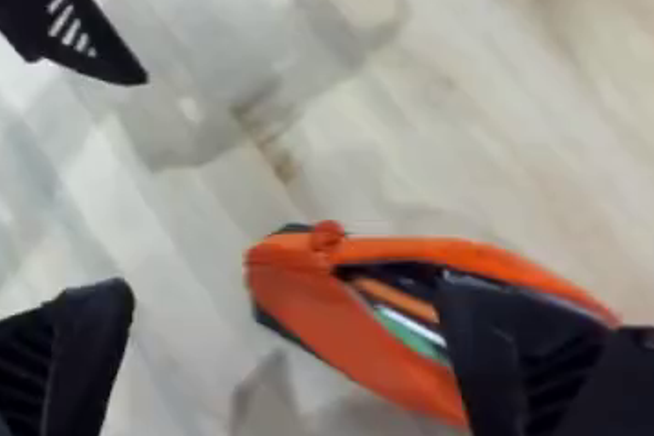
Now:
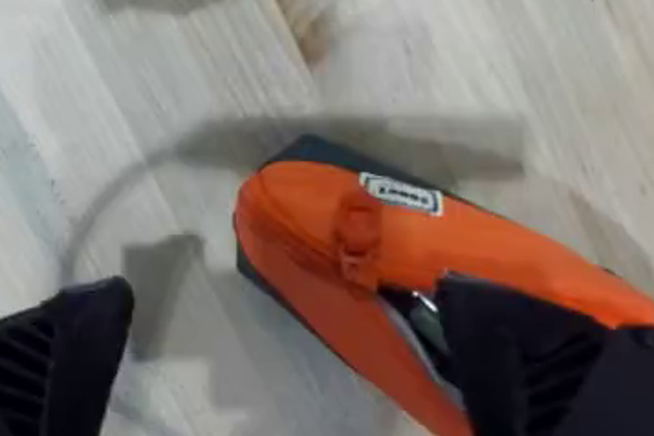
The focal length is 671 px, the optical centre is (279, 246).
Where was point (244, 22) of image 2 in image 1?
[240, 166]
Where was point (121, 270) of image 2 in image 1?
[174, 339]
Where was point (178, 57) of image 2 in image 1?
[201, 193]
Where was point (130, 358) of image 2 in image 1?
[185, 404]
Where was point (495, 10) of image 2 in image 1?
[399, 132]
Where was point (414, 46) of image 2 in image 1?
[351, 162]
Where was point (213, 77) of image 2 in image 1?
[224, 202]
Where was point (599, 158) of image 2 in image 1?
[494, 213]
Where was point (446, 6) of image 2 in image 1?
[367, 136]
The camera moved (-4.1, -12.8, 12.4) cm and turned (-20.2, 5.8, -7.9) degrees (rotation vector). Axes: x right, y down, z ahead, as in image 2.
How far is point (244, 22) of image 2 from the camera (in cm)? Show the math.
Match in image 1: (240, 166)
Lens distortion: small
Without the rotation = (240, 166) rotated by (20.2, -5.8, 7.9) degrees = (193, -108)
Shift in y = -108 - 22 = -130 px
Pixels from centre = -108 - 246 = -354 px
Depth = (focal length * move down - pixels from centre * move ahead) / shift = (671 * (-12.8) - (-354) * 12.4) / (-130) = (-8588.8 - (-4389.6)) / (-130) = -4199.2 / (-130) = 32.3 cm
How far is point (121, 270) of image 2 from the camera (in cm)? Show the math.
Match in image 1: (174, 339)
Lens distortion: small
Without the rotation = (174, 339) rotated by (20.2, -5.8, 7.9) degrees = (104, 78)
Shift in y = 78 - 270 = -192 px
Pixels from centre = 78 - 246 = -168 px
Depth = (focal length * move down - pixels from centre * move ahead) / shift = (671 * (-12.8) - (-168) * 12.4) / (-192) = (-8588.8 - (-2083.2)) / (-192) = -6505.6 / (-192) = 33.9 cm
